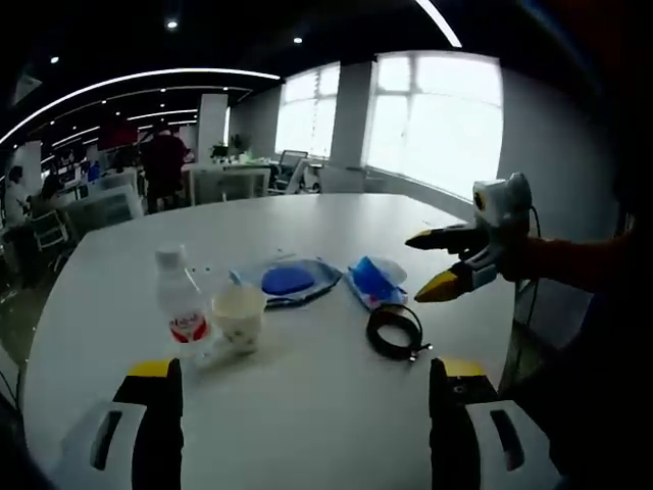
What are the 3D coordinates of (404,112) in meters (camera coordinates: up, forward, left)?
(1.776, 2.017, -1.091)

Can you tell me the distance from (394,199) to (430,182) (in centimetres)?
121.7

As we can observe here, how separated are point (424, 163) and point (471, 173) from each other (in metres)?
0.587

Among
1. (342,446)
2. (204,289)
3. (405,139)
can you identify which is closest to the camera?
(342,446)

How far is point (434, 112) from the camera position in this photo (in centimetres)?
171.2

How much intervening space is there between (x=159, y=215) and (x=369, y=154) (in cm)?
268.4

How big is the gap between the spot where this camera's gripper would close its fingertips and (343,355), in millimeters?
206

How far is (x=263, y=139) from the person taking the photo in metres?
4.508

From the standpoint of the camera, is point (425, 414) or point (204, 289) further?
point (204, 289)

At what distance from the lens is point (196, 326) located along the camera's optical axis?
0.711 feet

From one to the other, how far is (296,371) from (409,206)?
1183 mm

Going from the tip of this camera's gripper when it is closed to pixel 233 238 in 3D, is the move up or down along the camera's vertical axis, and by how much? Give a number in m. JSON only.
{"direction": "up", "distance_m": 0.114}

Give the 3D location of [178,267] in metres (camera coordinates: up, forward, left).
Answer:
(-0.008, 0.189, 0.137)

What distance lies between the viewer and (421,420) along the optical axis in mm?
204

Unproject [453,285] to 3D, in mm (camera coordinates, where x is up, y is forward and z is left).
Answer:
(-29, 214, -161)

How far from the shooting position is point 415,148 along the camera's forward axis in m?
2.079

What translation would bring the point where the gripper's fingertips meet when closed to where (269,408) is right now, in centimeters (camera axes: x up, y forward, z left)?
(-13.2, 9.5, 5.2)

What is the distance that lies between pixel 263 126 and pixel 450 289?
5474mm

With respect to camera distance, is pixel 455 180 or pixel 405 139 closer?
pixel 455 180

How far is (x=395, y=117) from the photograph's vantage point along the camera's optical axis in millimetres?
2147

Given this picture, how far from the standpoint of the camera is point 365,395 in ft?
0.803

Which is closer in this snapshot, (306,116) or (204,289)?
(204,289)

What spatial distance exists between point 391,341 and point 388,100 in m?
2.955

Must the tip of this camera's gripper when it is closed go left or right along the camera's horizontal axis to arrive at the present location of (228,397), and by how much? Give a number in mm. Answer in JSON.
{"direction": "left", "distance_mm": 108}

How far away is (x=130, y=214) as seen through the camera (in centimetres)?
70.0

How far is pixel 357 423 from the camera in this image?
8.22 inches

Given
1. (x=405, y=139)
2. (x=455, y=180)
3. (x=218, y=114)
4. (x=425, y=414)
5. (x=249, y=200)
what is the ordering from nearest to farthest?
1. (x=425, y=414)
2. (x=249, y=200)
3. (x=455, y=180)
4. (x=405, y=139)
5. (x=218, y=114)
